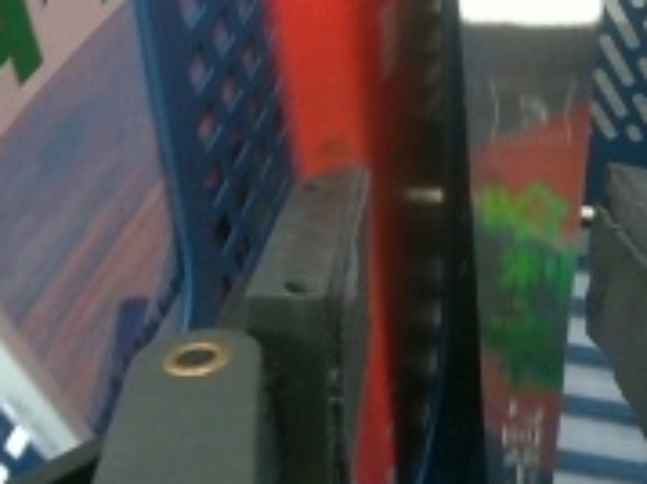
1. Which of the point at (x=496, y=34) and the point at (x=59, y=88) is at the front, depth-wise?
the point at (x=496, y=34)
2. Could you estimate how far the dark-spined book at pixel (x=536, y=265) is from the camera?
100 millimeters
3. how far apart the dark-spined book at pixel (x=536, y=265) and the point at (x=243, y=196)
190 millimeters
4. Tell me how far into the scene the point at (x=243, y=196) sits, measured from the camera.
281 millimeters
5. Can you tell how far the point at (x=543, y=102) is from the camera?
83 millimeters
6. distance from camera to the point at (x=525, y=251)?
97 millimeters
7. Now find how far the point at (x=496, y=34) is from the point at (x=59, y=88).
141 millimeters
